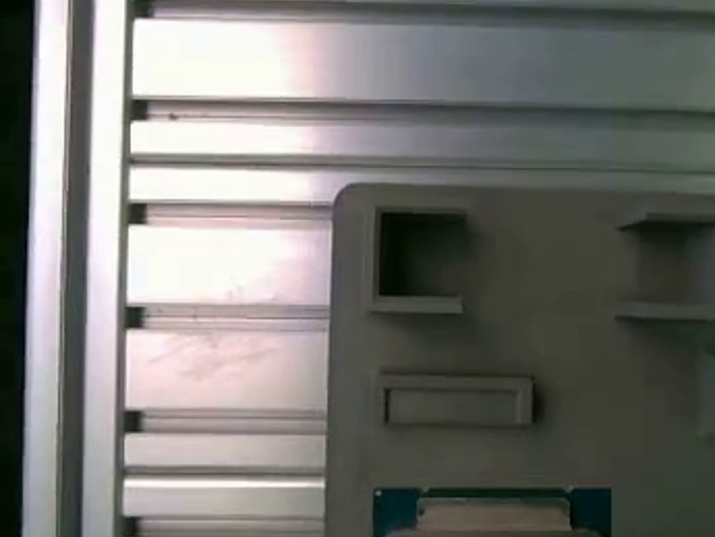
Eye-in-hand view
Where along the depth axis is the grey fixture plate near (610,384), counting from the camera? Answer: 30.5 cm, roughly.
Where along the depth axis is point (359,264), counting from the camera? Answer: 31.2 cm, roughly.
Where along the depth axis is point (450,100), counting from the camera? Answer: 31.9 cm, roughly.
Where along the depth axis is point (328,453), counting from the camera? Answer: 31.1 cm, roughly.
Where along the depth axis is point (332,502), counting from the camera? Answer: 31.0 cm, roughly.
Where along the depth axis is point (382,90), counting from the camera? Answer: 32.1 cm, roughly.
